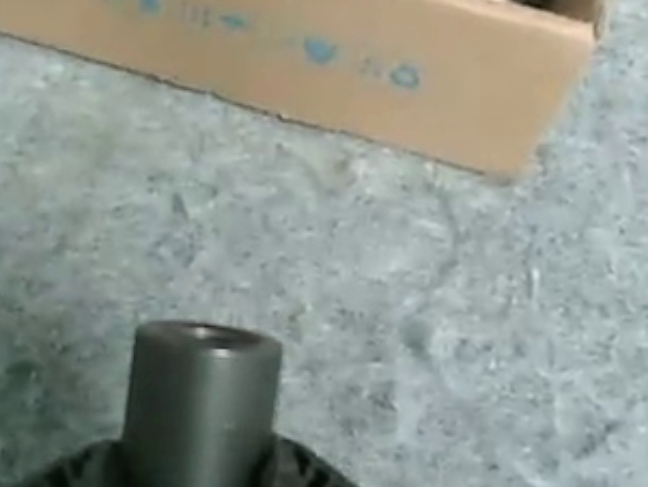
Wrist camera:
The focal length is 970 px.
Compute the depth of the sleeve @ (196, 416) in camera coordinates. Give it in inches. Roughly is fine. 5 in
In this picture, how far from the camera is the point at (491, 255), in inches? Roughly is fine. 10 in
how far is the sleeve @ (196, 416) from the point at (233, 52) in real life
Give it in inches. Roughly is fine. 6 in
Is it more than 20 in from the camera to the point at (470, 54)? no
